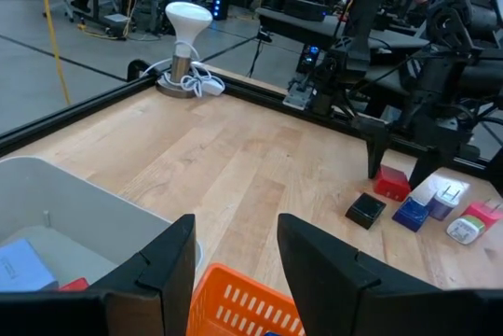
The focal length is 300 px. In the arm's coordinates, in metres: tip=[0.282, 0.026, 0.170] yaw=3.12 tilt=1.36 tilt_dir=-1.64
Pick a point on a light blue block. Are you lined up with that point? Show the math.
Light blue block: at (10, 267)
Going straight down, the gripper lands: below the picture
Gap right in the picture ≈ -0.138 m
Gap up in the picture ≈ 0.077 m
Picture right, in the arm's axes = (cos(yaw), sin(yaw)) = (cos(3.12), sin(3.12)) = (-1.000, 0.022)
Picture up, in the arm's axes = (-sin(yaw), cos(yaw)) = (-0.022, -1.000)
Move = gap right × picture right + gap up × picture up = -0.138 × (-1.000, 0.022) + 0.077 × (-0.022, -1.000) = (0.136, -0.080) m
Goal = tip + move = (0.282, 0.026) + (0.136, -0.080) = (0.418, -0.054) m
Distance to move = √(0.136² + (-0.080)²) = 0.158 m
Lined up (within 0.02 m)? 0.158 ≥ 0.02, so no
